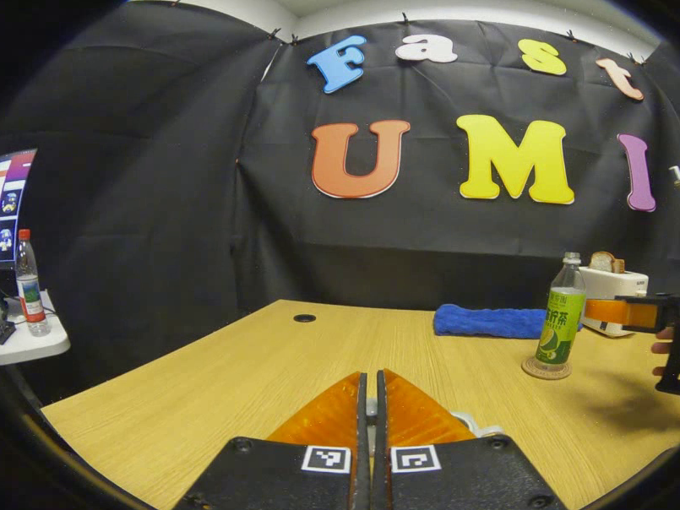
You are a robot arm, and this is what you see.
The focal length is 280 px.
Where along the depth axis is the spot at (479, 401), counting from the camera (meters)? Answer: 0.258 m
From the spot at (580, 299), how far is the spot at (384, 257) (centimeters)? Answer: 51.6 cm
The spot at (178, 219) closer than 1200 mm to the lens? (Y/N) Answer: Y
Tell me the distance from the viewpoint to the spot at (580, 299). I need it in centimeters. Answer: 26.4 cm
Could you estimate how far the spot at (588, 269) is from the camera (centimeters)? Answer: 43.7 cm
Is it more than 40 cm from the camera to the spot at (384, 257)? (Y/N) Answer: Y
